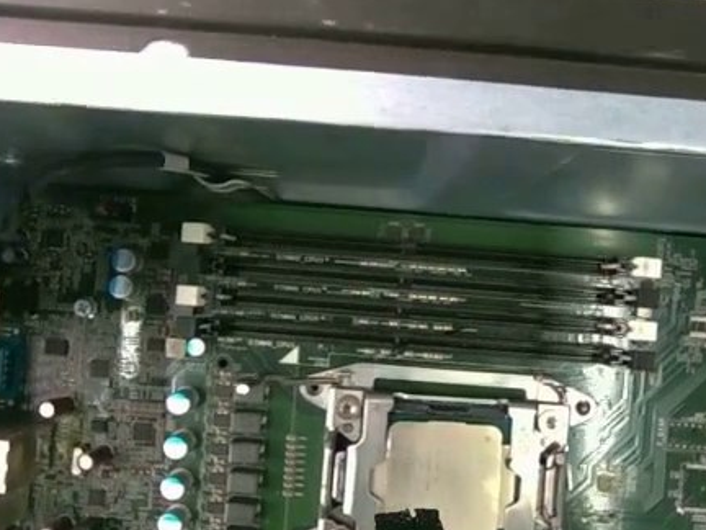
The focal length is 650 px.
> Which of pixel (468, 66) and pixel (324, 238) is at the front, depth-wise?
Pixel (468, 66)
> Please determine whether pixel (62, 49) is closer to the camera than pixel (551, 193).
Yes
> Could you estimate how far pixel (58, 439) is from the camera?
~22.5 centimetres
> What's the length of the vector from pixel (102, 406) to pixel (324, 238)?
~9.7 centimetres
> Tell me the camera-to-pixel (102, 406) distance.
~22.5 centimetres
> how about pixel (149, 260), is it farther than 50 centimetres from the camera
No
